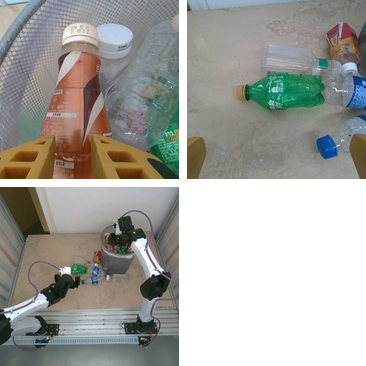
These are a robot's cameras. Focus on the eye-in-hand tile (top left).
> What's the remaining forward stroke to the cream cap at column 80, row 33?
5.7 cm
